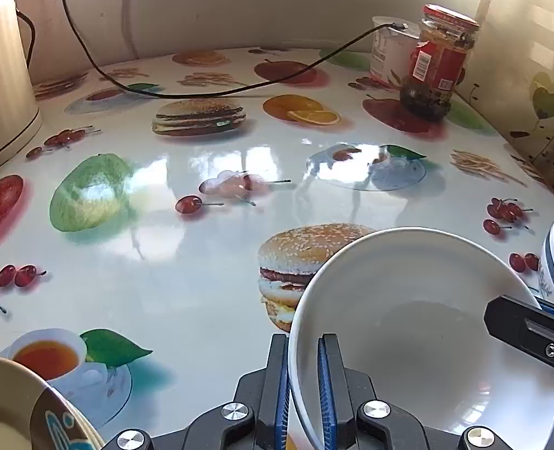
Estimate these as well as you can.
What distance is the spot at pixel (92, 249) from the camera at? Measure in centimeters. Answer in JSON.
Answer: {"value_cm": 20.4}
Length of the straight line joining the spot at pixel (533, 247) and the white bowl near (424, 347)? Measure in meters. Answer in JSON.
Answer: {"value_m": 0.187}
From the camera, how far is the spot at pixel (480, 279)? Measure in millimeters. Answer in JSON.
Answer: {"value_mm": 131}
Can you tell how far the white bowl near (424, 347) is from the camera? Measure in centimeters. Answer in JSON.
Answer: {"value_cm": 13.7}
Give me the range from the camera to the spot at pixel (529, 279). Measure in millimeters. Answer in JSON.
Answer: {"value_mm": 210}
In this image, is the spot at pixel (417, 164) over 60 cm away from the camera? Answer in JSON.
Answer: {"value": false}
